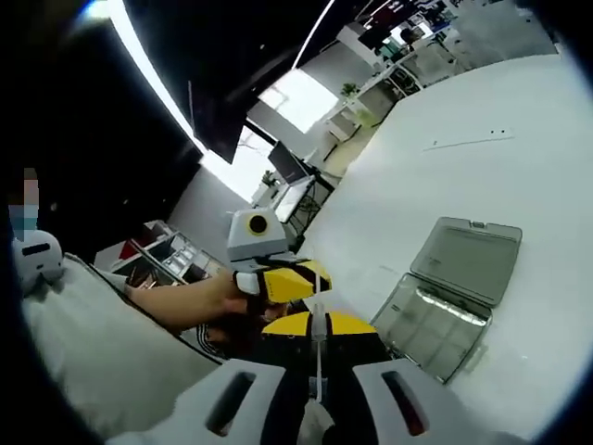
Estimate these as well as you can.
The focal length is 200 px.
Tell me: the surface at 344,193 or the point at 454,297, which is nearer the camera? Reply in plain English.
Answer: Should be the point at 454,297.
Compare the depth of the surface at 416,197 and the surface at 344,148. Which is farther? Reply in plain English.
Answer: The surface at 344,148 is farther.
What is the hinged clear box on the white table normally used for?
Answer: Storing small items.
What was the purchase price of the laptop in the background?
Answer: The photo cannot show its price.
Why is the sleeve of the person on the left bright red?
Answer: It is not red; it is whitish-grey.
